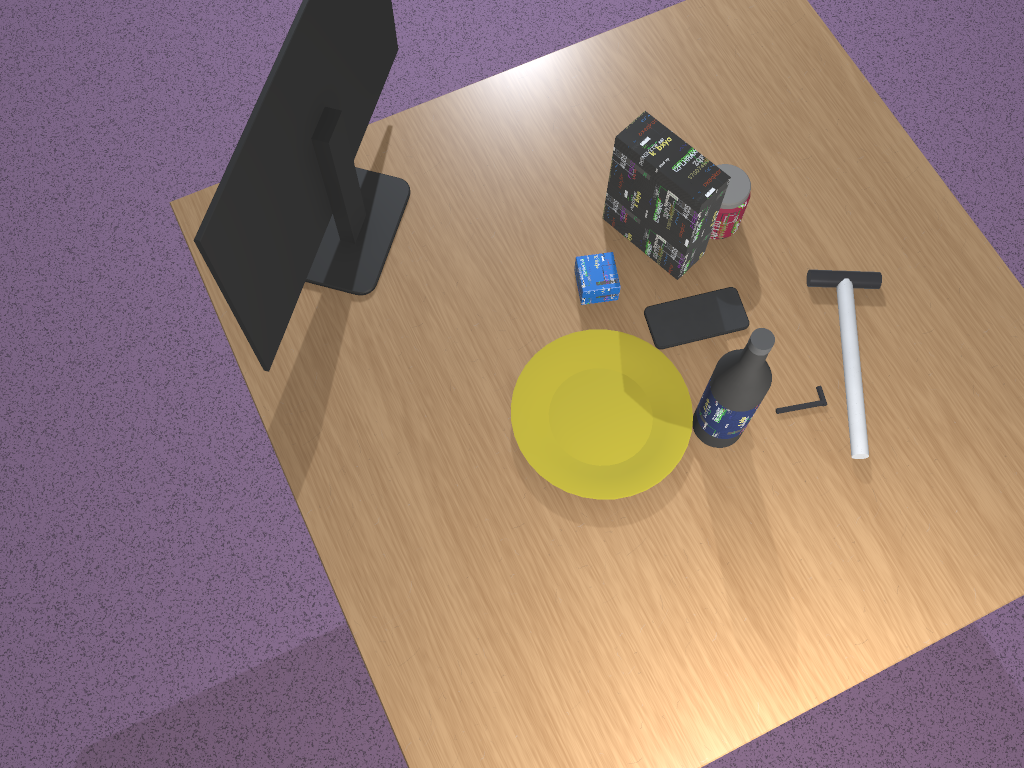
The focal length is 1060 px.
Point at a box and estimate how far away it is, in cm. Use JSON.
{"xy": [663, 194], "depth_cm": 151.7}
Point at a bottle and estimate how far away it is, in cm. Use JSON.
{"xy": [734, 391], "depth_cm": 138.2}
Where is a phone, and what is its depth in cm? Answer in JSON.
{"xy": [696, 318], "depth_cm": 163.3}
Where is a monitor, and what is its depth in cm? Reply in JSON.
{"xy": [307, 175], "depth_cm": 145.9}
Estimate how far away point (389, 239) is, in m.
1.68
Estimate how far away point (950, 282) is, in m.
1.67
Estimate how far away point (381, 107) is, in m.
2.68
